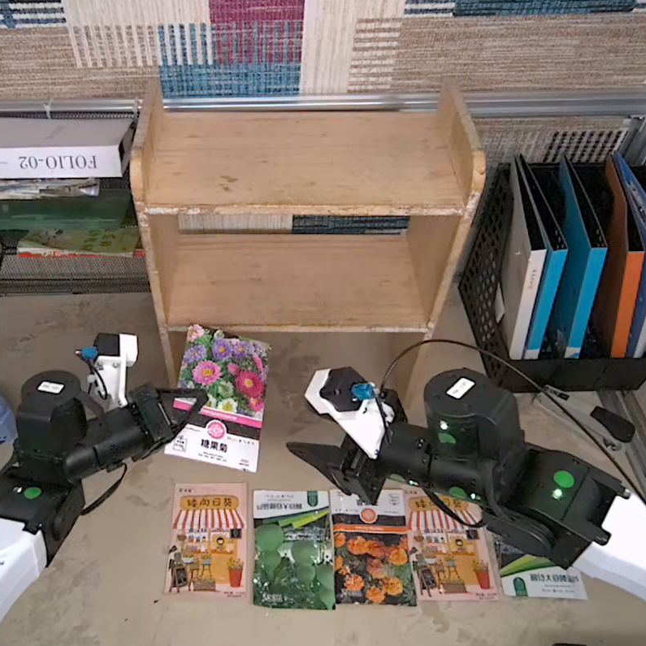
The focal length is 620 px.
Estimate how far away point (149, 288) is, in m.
0.83
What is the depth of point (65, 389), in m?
0.60
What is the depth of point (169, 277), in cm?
94.7
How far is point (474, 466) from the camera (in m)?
0.52
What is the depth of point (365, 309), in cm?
91.6
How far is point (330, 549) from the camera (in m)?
0.89
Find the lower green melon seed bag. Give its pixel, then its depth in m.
(294, 569), 0.874 m
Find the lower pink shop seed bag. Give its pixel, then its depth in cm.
(207, 552), 89.2 cm
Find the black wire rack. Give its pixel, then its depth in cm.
(80, 234), 103.9 cm
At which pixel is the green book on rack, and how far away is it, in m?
(49, 223), 0.953 m
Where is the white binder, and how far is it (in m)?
(524, 274), 0.873 m
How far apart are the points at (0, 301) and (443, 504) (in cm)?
95.3
